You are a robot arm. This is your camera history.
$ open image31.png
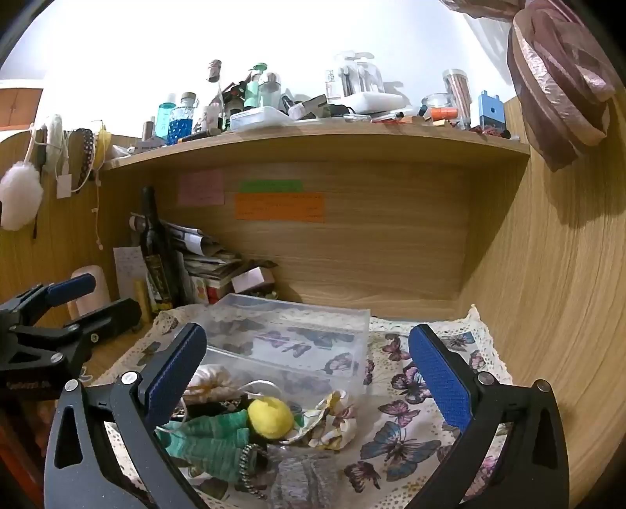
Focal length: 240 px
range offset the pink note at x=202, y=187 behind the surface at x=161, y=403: 0.482 meters
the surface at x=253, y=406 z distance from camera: 0.210 meters
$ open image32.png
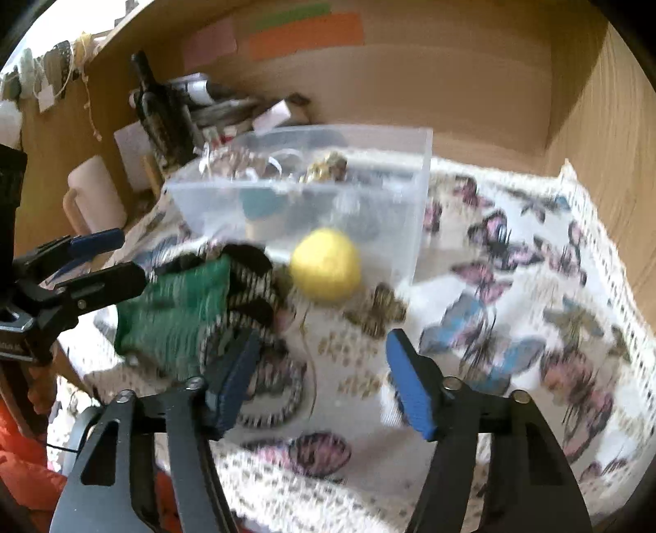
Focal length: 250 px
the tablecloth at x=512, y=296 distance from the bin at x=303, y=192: 0.176 meters
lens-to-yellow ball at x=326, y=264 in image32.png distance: 0.160 meters
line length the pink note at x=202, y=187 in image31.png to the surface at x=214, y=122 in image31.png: 0.249 meters
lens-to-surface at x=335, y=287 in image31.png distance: 0.538 meters
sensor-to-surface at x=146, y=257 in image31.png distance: 0.388 meters
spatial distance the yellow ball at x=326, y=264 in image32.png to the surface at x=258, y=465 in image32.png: 0.126 meters
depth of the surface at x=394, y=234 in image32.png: 0.161 meters
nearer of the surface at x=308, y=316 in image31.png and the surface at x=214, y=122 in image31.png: the surface at x=214, y=122 in image31.png
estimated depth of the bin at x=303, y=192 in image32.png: 0.166 meters
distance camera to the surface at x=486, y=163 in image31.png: 0.303 meters
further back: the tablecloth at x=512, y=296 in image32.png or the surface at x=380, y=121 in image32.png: the surface at x=380, y=121 in image32.png
